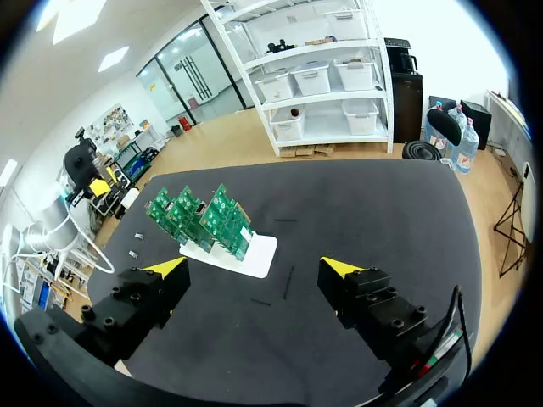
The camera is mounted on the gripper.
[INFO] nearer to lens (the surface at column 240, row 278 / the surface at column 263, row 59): The surface at column 240, row 278.
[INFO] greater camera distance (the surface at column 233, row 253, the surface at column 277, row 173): The surface at column 277, row 173.
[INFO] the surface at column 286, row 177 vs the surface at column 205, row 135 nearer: The surface at column 286, row 177.
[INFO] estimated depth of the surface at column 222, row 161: 2.183 m.
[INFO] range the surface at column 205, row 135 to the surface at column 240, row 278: 3.326 m.
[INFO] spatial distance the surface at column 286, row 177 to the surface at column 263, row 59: 1.227 m.
